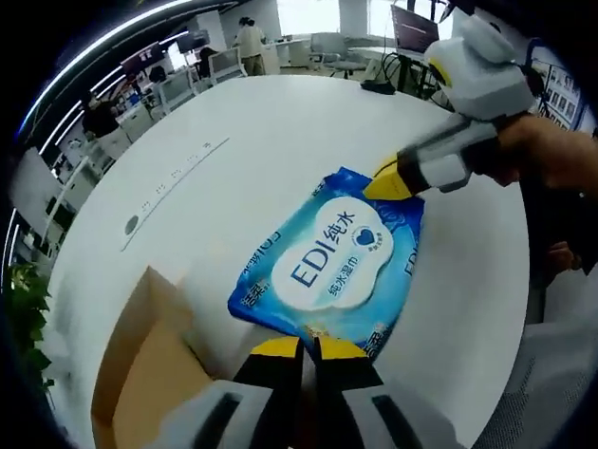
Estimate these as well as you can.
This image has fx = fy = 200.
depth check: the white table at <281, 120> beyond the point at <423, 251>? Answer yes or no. yes
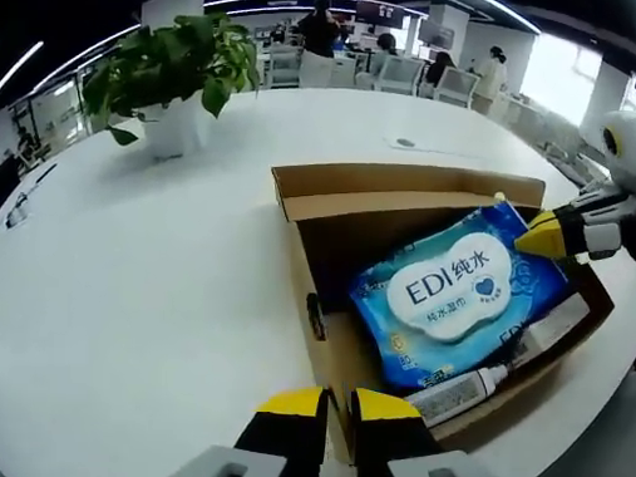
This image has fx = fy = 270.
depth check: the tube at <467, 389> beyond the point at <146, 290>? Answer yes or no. no
